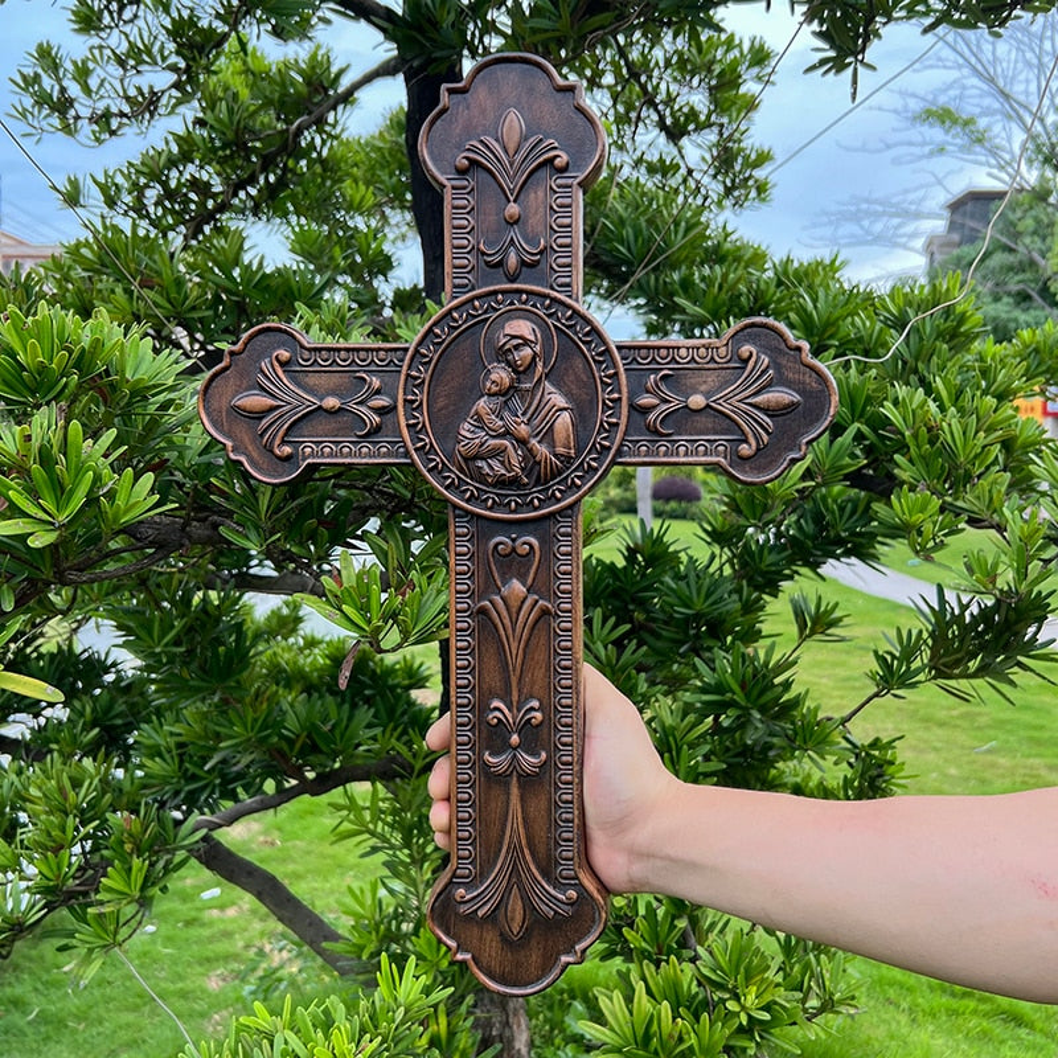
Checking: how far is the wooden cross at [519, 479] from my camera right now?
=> About 67.9 centimetres
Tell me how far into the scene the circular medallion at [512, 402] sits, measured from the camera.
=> About 67.8 centimetres
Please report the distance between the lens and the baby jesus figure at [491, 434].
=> About 67.7 centimetres
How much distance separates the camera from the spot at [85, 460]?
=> About 61.0 centimetres
